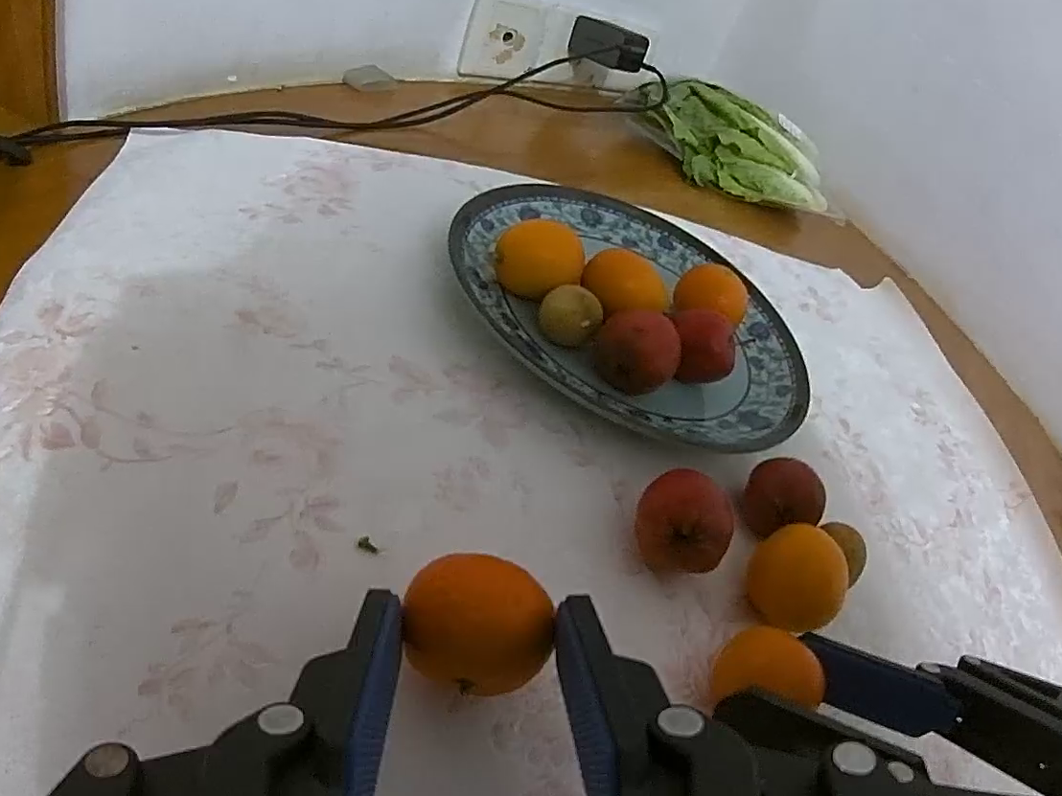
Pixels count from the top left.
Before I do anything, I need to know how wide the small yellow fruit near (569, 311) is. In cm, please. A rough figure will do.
Best guess: 2 cm.
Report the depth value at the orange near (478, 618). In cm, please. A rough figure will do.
Roughly 11 cm from the viewpoint.
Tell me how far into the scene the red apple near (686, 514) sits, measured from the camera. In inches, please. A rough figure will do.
Somewhere near 6 in.
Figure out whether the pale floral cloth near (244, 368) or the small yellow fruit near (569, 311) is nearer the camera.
That would be the pale floral cloth.
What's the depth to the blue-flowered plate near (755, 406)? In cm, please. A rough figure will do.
23 cm, roughly.
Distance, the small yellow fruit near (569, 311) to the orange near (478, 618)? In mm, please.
They're about 132 mm apart.
